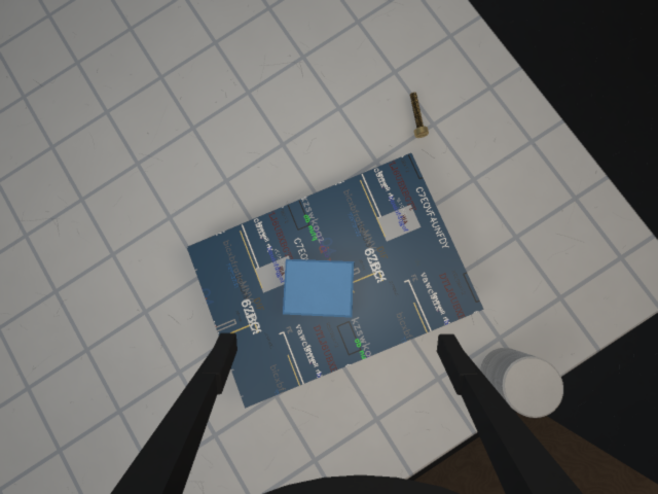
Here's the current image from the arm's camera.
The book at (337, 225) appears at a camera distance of 30 cm.
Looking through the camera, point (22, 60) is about 37 cm away.
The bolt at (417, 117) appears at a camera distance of 33 cm.
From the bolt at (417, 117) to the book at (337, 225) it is 12 cm.
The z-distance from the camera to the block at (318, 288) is 28 cm.
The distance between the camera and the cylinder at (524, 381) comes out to 26 cm.
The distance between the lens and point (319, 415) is 32 cm.
